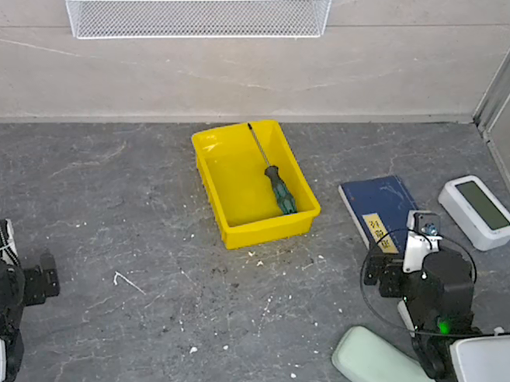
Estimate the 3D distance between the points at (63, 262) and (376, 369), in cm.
55.2
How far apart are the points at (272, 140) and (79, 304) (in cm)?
49.2
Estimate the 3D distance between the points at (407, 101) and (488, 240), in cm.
37.2
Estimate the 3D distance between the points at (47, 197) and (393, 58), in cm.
75.0
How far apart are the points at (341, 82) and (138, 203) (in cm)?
50.3
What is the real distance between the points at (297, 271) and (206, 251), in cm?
16.7
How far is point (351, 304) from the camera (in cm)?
96.2
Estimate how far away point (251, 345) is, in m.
0.92
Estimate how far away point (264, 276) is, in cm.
99.8
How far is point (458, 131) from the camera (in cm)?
123.9
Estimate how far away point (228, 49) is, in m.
1.13
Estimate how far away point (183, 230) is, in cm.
105.6
